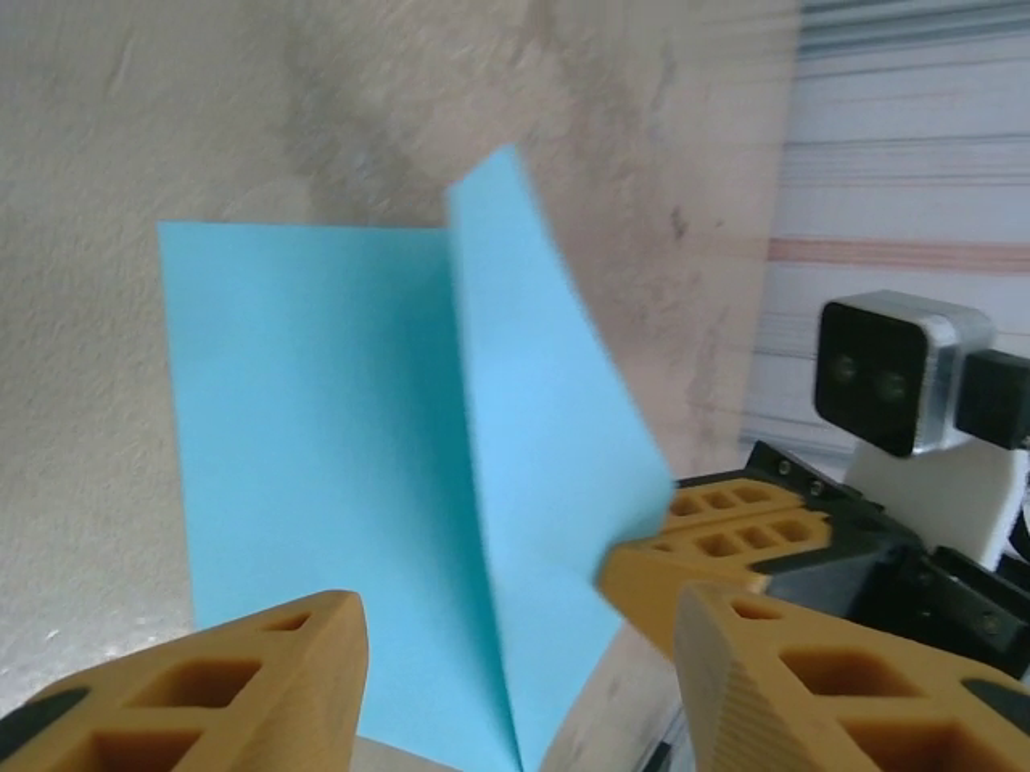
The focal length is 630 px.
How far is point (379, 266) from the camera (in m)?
0.17
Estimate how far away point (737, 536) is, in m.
0.17
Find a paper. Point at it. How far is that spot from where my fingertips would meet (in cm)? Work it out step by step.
Where the fingertips would meet: at (513, 610), depth ≈ 9.4 cm
Paper: at (412, 433), depth ≈ 17.8 cm
Forward = object depth - fingertip depth = 17.8 - 9.4 = 8.4 cm
Right of the fingertips ≈ -2.8 cm
Down from the fingertips ≈ -2.0 cm
Straight-line distance = sqrt(forward^2 + right^2 + down^2) = sqrt(8.4^2 + (-2.8)^2 + (-2.0)^2) = 9.1 cm
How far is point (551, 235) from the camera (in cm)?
25.3
